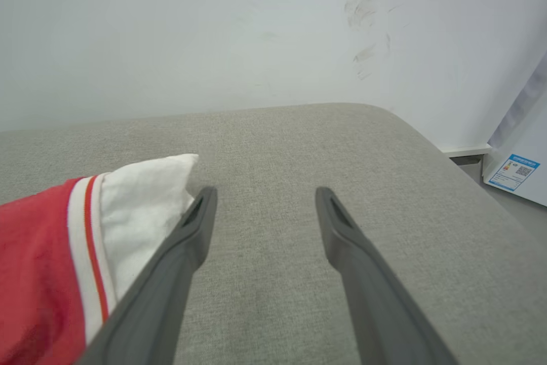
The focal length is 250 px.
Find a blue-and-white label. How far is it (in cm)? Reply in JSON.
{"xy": [518, 168], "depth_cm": 66.7}
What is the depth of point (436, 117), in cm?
69.2
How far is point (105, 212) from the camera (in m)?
0.161
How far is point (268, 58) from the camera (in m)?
0.519
